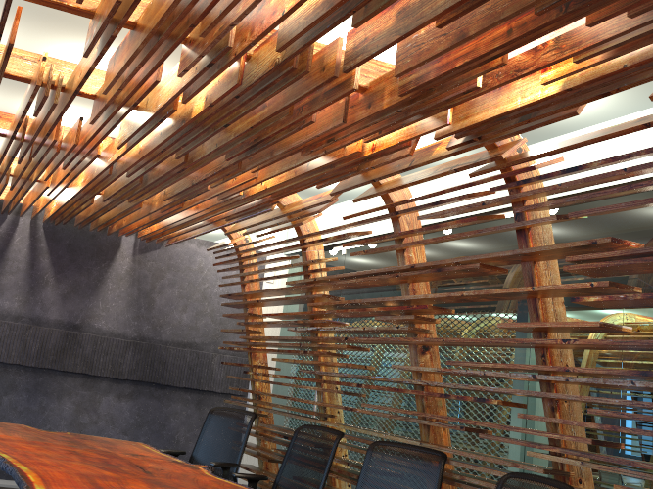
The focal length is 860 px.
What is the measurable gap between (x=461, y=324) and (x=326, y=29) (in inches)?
173

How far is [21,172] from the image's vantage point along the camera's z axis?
23.4ft

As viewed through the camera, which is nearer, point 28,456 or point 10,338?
point 28,456

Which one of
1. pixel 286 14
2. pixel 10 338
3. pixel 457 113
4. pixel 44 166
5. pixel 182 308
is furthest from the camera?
pixel 182 308

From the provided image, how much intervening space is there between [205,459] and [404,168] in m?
3.53

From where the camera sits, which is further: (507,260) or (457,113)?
(507,260)

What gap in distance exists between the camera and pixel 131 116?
564 centimetres

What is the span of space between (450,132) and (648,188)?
108 cm

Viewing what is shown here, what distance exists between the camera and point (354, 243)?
6505 mm

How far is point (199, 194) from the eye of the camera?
23.4 feet

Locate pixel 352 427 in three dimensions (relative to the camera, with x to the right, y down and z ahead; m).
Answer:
(0.19, 1.39, 6.79)

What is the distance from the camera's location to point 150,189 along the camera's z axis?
7.21 metres

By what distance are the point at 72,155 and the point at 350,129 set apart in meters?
2.54

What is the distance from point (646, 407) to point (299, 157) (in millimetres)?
2664

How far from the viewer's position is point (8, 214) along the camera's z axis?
380 inches

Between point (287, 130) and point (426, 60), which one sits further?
point (287, 130)

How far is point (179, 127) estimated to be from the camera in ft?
17.0

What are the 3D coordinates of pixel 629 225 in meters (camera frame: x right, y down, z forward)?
(2.02, -0.14, 5.89)

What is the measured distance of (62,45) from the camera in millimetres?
5842

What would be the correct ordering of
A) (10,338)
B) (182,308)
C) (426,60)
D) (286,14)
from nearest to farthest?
(286,14) < (426,60) < (10,338) < (182,308)

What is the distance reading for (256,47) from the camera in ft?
14.1

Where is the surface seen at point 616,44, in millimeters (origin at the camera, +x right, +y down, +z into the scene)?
(1123, -778, 3345)

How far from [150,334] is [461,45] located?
7425mm
